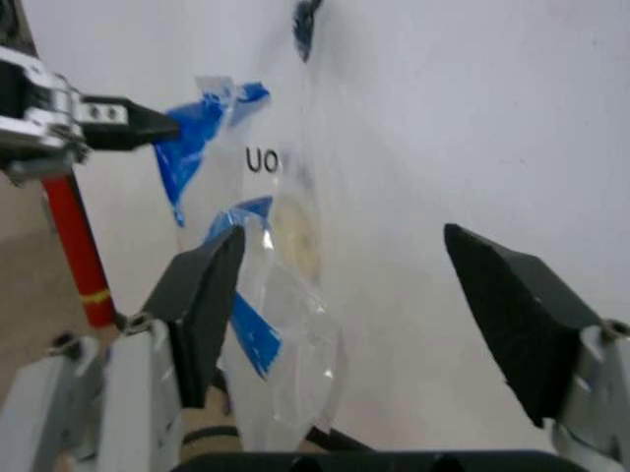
Query: Farther one, point (541, 91) or point (431, 423)? Tell me briefly.
Result: Probably point (431, 423).
Query: Farther one, point (435, 363) or point (80, 263)? Tell me briefly.
Result: Probably point (80, 263).
Query: Farther one, point (103, 48) or point (334, 272)? Tell me briefly.
Result: Probably point (103, 48).
Query: What distance is point (586, 143) from the camera at? Tell me briefly.
Result: About 327 millimetres from the camera.
Query: How far apart are point (80, 263) and point (334, 272) in real space, point to point? Tell me briefly.
Result: Around 889 millimetres, point to point.
